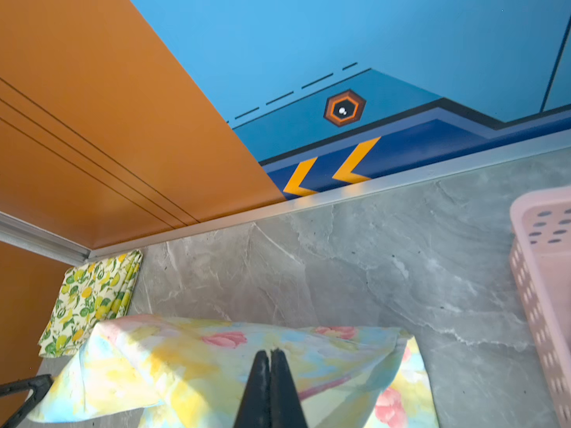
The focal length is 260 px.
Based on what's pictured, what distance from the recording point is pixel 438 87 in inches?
11.04

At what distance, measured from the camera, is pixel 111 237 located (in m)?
0.625

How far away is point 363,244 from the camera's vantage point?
0.336 metres

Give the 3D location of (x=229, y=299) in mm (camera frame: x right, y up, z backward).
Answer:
(-85, -120, -389)

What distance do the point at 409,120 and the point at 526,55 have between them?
103 mm

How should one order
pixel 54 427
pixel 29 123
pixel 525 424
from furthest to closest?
pixel 54 427, pixel 29 123, pixel 525 424

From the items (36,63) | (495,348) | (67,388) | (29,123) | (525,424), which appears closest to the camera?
(67,388)

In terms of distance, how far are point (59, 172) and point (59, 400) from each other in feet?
1.198

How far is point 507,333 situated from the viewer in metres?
0.241

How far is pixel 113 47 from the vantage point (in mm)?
250

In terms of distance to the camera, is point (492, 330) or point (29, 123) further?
point (29, 123)

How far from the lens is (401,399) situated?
245 millimetres

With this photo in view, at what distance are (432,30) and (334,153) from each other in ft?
0.515

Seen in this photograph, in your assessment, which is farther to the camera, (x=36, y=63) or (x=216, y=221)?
(x=216, y=221)

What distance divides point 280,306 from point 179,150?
247 millimetres

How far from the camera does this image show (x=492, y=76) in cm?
26.9

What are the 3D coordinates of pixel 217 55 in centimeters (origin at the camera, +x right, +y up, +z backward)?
(-6.8, 14.6, -25.6)

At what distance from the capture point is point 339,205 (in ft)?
1.235

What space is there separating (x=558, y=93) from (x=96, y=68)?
479 mm

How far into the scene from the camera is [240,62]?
0.261 metres

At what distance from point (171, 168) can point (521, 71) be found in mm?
431

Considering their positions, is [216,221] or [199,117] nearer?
[199,117]

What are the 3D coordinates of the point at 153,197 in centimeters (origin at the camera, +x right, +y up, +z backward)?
(-24.5, 2.9, -46.9)
